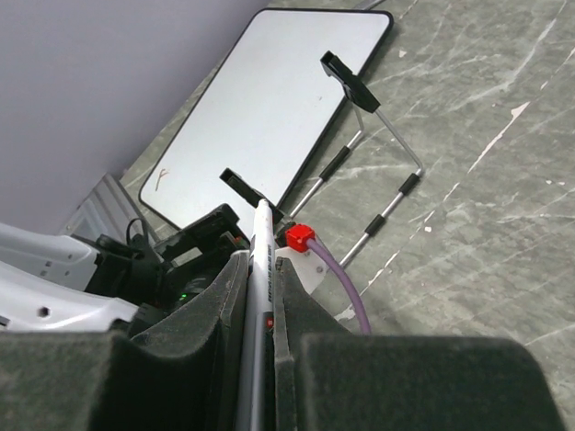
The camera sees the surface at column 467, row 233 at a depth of 41.4 centimetres.
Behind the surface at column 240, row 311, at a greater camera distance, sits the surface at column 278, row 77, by 53.6 centimetres.
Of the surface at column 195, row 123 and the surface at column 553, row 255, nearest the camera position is the surface at column 553, row 255.
